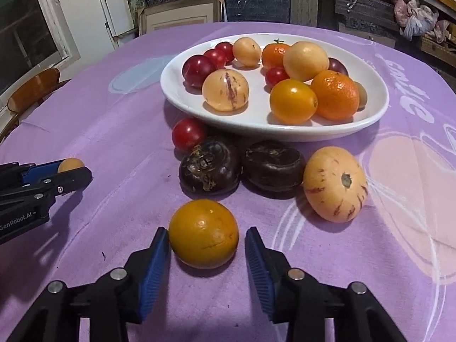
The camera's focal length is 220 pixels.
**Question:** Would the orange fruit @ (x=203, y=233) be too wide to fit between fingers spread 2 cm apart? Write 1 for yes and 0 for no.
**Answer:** 1

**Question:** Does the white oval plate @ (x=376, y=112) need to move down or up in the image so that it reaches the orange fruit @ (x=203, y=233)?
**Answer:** Down.

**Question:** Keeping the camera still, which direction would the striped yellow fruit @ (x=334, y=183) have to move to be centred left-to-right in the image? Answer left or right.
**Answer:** Left.

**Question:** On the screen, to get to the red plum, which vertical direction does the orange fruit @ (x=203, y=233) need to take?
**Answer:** Up.

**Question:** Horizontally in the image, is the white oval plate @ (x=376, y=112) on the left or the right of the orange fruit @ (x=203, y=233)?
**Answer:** Right.

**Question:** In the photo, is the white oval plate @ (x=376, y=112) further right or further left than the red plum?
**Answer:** Right.

